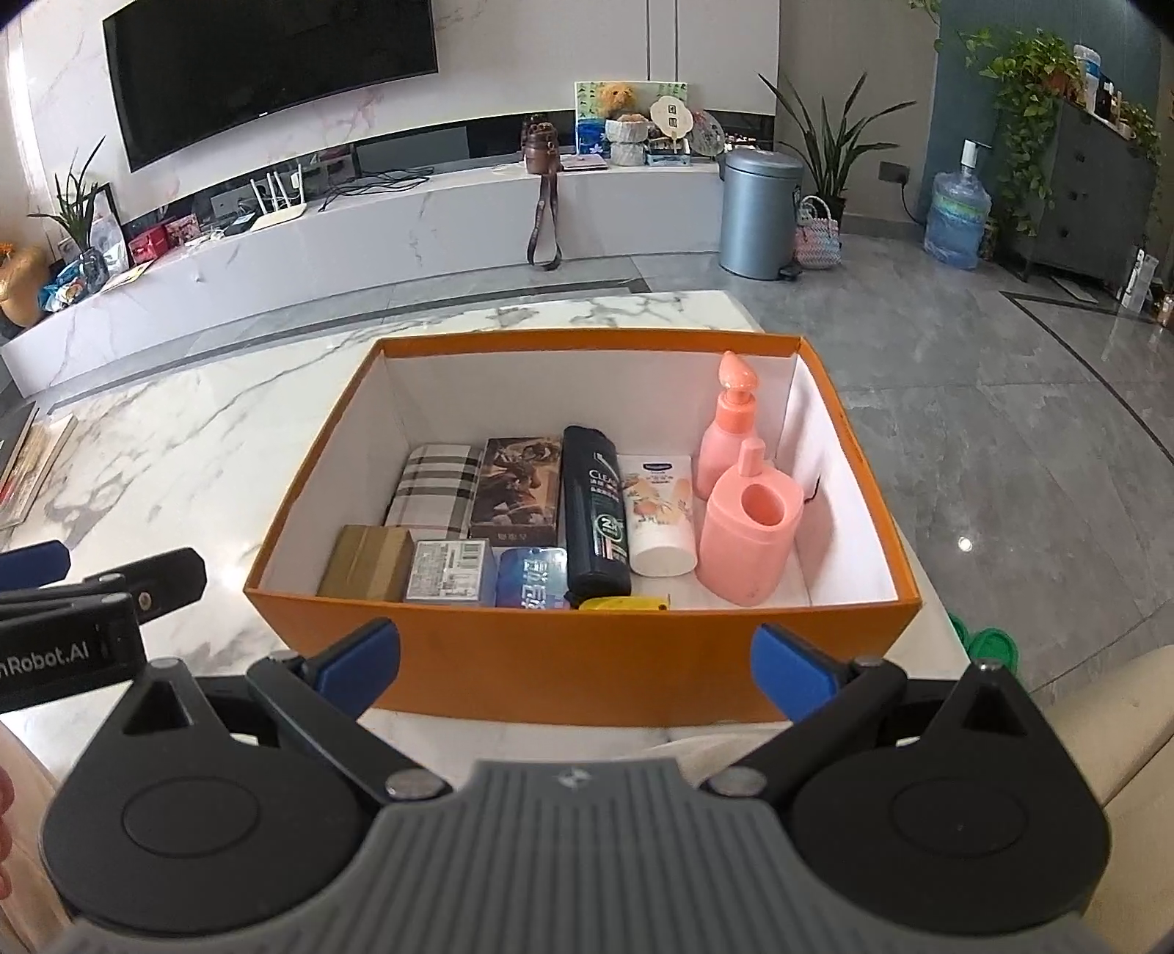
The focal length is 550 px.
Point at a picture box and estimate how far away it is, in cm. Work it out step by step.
Location: (517, 488)
Edge pixels: (476, 489), (557, 493)
Size in pixels = √((557 - 476)² + (493 - 489)²) = 81 px
Real size ≈ 5.7 cm
Depth = focal length × real size / size in pixels = 550 × 5.7 / 81 = 38.7 cm
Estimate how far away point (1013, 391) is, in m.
1.18
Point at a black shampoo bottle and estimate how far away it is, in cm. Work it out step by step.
Location: (596, 510)
Edge pixels: (559, 517), (624, 512)
Size in pixels = √((624 - 559)² + (517 - 512)²) = 65 px
Real size ≈ 4.2 cm
Depth = focal length × real size / size in pixels = 550 × 4.2 / 65 = 35.5 cm
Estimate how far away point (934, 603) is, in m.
0.30
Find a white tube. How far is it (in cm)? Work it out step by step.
Location: (660, 514)
Edge pixels: (626, 517), (692, 512)
Size in pixels = √((692 - 626)² + (517 - 512)²) = 66 px
Real size ≈ 4.4 cm
Depth = focal length × real size / size in pixels = 550 × 4.4 / 66 = 36.7 cm
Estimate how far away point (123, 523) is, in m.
0.40
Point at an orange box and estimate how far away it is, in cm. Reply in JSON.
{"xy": [587, 660], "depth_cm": 22.1}
